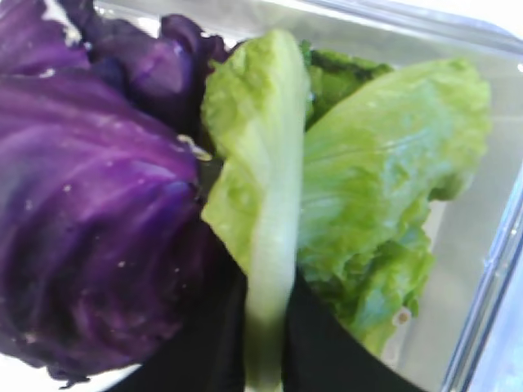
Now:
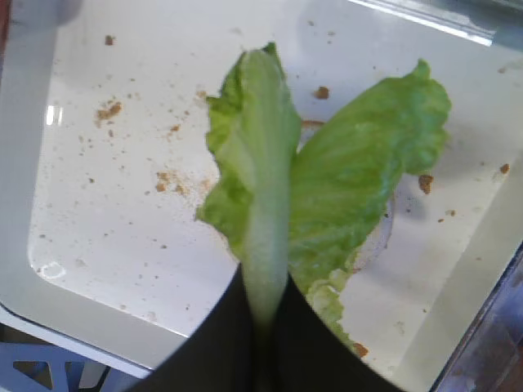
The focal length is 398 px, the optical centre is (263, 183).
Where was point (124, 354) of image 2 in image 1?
out of view
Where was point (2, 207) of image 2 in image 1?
out of view
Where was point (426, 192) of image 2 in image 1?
out of view
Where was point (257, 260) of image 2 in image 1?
moved
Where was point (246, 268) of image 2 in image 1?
moved
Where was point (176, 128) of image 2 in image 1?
out of view
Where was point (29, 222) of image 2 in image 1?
out of view
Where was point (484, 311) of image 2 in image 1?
out of view
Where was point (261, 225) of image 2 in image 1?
moved
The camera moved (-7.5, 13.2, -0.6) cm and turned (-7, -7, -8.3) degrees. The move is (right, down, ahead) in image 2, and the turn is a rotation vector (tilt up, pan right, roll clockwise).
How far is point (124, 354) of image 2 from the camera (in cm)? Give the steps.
Match in image 1: out of view, so can't triangulate
Depth: about 23.9 cm
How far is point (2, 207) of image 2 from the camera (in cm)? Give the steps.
Match in image 1: out of view, so can't triangulate
Depth: about 22.5 cm
